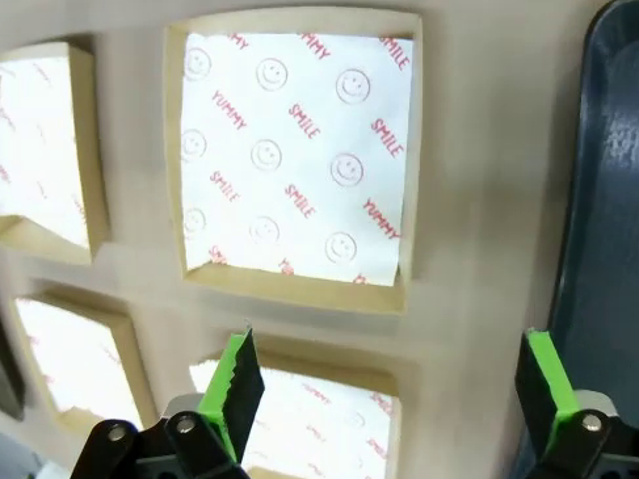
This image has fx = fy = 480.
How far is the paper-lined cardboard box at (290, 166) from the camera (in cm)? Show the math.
Real size ≈ 15.6 cm
Edges: (287, 301), (295, 8)
Size in the image = √((295 − 287)² + (301 − 8)²) = 293 px
Depth = focal length × real size ÷ size in the image = 480 × 15.6 ÷ 293 = 25.6 cm
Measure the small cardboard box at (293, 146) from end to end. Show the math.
Real size ≈ 15.6 cm
Edges: (293, 8), (293, 302)
Size in the image = 302 − 8 = 294 px
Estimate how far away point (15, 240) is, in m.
0.294
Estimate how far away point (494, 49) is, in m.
0.215
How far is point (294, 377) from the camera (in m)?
0.284
